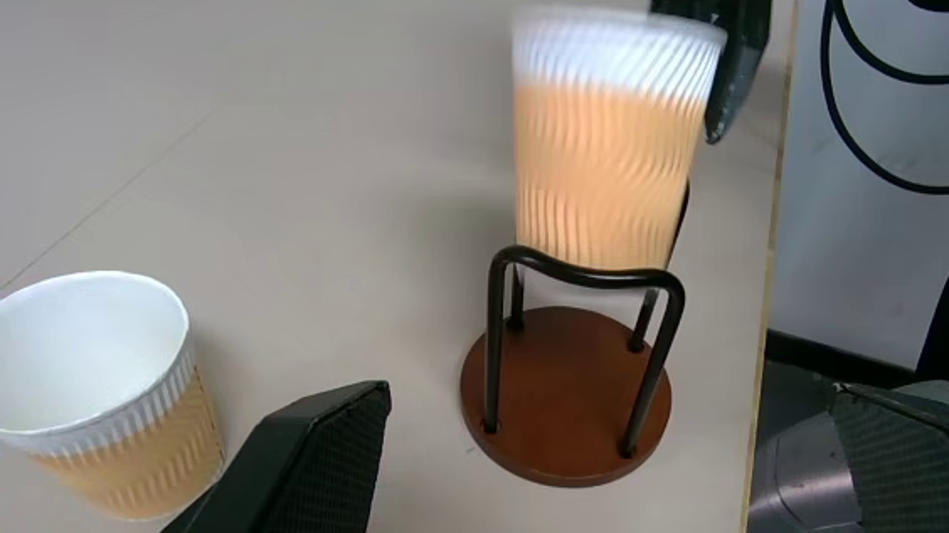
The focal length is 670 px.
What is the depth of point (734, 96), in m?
0.272
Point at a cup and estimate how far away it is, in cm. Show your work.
Position in the image: (103, 389)
Edges: (67, 276), (131, 518)
Span in the image = sqrt((131 - 67)**2 + (518 - 276)**2) = 250 px
Physical span ~ 9.9 cm
Distance = focal length * physical span / span in the image = 670 * 9.9 / 250 = 26.5 cm
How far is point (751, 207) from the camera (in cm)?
43.0
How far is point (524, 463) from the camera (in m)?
0.296
